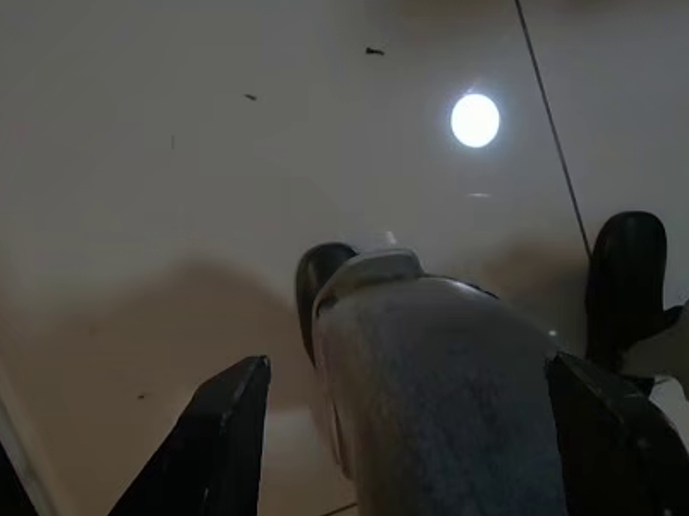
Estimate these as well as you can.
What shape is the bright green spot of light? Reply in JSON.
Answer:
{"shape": "round", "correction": "The bright spot of light is white, not green."}
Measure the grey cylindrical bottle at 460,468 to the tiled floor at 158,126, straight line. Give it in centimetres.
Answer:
53.2
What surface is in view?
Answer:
It is a shiny, pale floor with dark seams, like large tiles.
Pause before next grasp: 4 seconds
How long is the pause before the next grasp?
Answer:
The pause before the next grasp is 4 seconds.
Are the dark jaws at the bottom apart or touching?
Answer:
Apart
